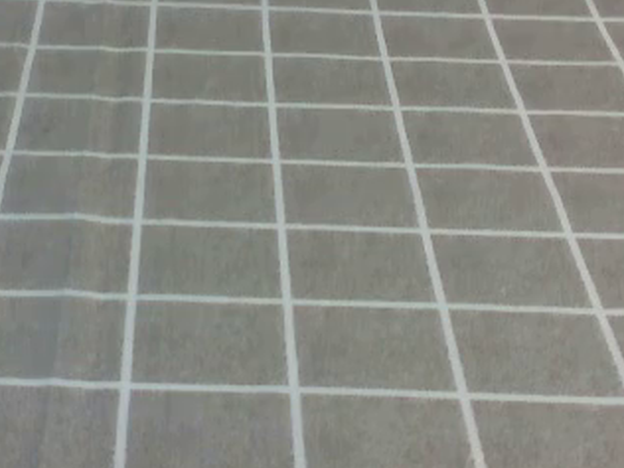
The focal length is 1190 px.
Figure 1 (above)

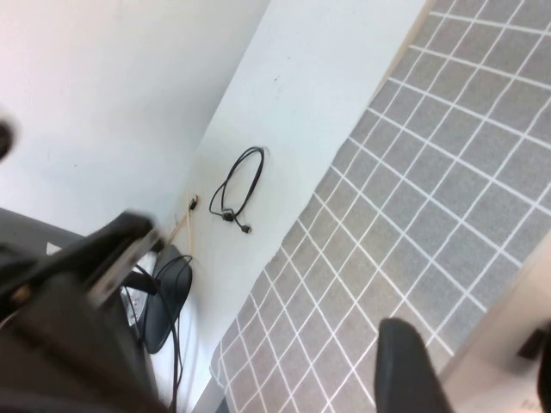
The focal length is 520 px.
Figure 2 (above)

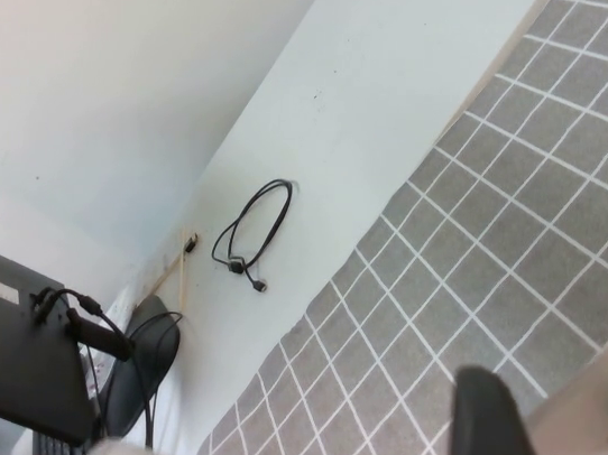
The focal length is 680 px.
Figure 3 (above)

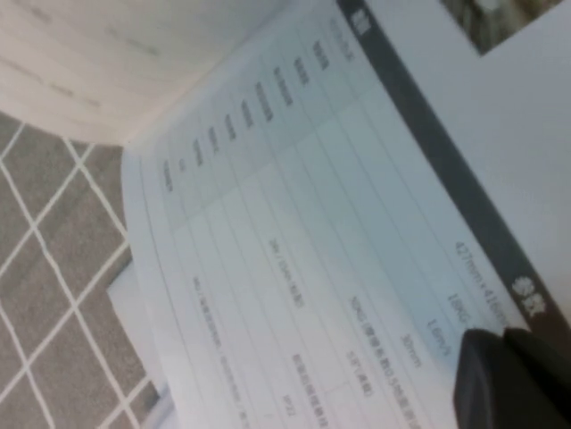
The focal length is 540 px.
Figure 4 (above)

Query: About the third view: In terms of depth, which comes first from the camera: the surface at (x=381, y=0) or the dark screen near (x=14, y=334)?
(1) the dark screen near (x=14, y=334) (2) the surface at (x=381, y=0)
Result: 1
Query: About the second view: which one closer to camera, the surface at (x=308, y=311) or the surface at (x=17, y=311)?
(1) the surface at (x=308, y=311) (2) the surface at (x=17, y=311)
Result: 2
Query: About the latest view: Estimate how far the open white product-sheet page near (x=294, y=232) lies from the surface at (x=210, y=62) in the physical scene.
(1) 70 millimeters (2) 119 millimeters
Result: 1
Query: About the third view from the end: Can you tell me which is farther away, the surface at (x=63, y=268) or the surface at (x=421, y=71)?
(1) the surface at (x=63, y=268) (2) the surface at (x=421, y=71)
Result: 2
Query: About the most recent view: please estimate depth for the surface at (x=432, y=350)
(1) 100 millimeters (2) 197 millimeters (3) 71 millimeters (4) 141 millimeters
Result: 4
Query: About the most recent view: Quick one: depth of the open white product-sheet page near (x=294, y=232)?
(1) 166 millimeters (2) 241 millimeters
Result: 1
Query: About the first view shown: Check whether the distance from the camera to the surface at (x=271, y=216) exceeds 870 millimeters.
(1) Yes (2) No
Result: 2
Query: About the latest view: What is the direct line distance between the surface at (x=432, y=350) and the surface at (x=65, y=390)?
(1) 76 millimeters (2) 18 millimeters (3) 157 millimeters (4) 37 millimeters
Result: 3
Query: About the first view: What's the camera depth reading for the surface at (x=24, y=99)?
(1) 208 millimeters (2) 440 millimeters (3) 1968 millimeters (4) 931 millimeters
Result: 2
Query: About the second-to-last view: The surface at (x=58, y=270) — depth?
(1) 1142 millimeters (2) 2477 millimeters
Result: 1
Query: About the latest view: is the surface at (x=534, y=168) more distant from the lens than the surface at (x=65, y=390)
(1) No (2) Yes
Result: 1
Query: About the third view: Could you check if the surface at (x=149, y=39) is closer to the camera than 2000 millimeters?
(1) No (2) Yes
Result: 2
